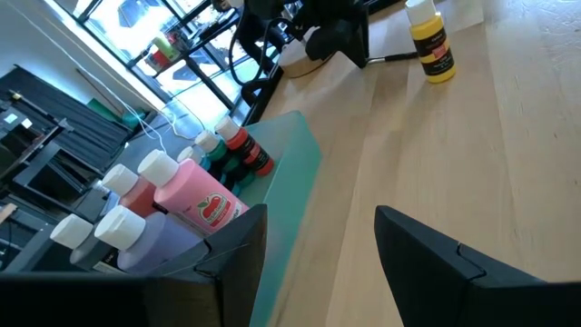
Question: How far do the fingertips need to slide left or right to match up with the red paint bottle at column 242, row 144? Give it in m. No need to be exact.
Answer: Left 0.08 metres.

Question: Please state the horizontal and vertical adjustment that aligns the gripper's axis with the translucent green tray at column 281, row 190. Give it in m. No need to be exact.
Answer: Left 0.02 metres, down 0.07 metres.

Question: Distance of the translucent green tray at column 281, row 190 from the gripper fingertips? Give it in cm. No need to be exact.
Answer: 20 centimetres.

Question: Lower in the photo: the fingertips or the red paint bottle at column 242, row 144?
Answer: The fingertips.

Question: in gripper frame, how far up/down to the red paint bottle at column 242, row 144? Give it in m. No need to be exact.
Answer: Down 0.06 metres.

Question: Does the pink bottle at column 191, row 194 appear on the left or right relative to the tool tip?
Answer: Left.

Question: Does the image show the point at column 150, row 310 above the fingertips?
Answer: No.

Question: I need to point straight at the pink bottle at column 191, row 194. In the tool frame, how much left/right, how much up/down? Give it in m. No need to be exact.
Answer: Left 0.10 metres, down 0.06 metres.

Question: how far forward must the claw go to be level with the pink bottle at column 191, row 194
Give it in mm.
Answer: 137 millimetres.

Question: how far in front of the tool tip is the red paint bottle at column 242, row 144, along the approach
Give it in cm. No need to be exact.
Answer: 30 centimetres.

